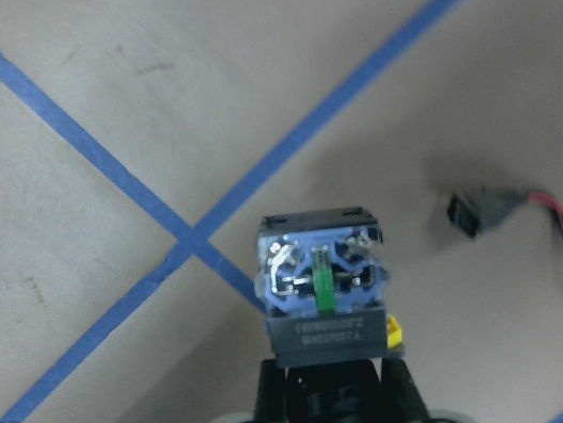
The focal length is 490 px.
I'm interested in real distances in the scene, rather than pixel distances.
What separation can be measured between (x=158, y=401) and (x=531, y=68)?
0.861 ft

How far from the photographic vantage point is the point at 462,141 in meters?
0.24

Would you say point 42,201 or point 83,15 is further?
point 42,201

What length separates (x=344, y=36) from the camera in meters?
0.23

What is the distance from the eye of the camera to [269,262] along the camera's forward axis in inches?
5.75

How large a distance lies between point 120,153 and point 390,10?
144 millimetres

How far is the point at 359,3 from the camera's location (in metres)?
0.23

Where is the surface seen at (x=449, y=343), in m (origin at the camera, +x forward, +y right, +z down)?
(0.277, 0.095, 0.075)

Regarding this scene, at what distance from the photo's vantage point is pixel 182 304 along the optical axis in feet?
0.86

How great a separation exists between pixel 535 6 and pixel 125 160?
0.21 metres

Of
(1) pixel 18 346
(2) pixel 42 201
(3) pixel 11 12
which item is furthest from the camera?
(1) pixel 18 346

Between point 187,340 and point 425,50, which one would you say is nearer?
point 425,50

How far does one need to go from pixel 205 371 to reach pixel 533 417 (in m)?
0.20

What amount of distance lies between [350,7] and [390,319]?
5.73 inches

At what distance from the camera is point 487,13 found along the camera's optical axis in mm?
229

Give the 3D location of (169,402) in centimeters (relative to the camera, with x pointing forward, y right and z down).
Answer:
(27.9, -6.3, 10.7)

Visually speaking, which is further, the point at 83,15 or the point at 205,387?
the point at 205,387

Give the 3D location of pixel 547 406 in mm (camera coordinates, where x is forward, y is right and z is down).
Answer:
(291, 160, 117)

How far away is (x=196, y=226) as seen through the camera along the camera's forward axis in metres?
0.25

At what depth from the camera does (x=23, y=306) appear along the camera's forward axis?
0.26 meters

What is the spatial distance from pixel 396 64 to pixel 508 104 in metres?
0.06

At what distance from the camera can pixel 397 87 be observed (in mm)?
237

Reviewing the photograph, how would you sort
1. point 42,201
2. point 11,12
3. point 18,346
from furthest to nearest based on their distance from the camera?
1. point 18,346
2. point 42,201
3. point 11,12
